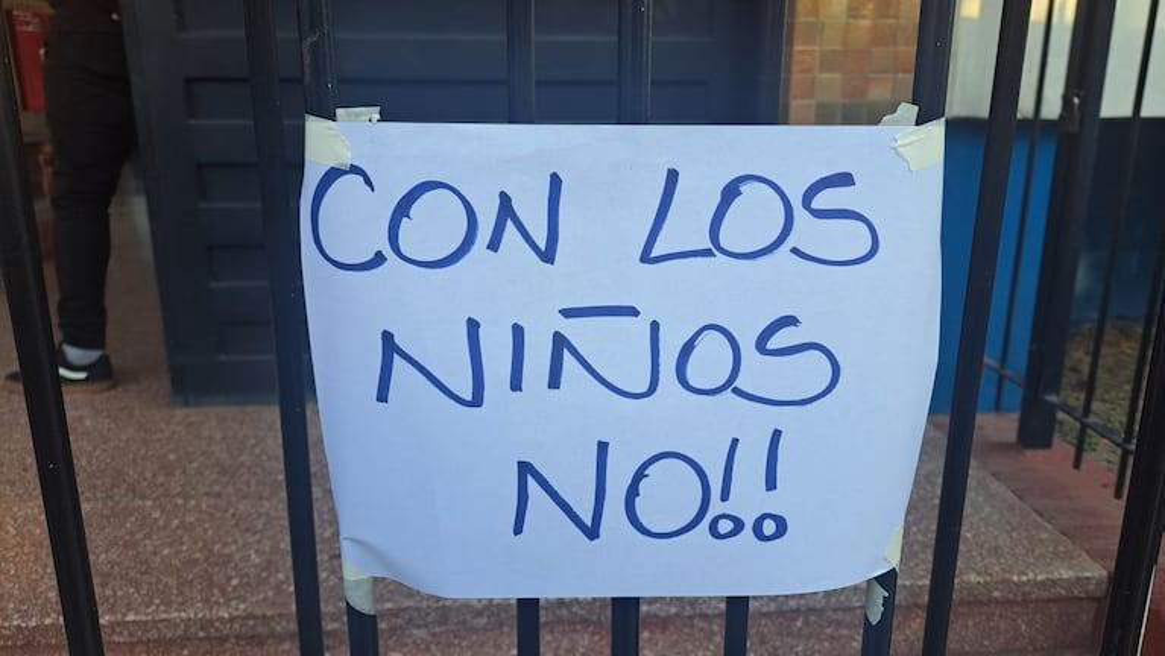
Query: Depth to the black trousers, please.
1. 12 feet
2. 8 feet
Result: 1. 12 feet
